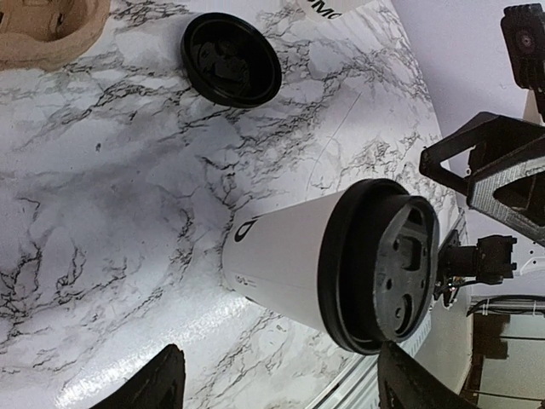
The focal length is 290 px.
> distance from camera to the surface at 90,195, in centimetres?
14.8 cm
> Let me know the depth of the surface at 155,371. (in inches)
2.8 in
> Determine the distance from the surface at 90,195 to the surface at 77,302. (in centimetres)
6.5 cm
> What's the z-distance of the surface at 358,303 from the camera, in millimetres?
105 mm
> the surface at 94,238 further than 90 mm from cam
yep
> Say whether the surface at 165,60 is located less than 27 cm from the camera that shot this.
yep
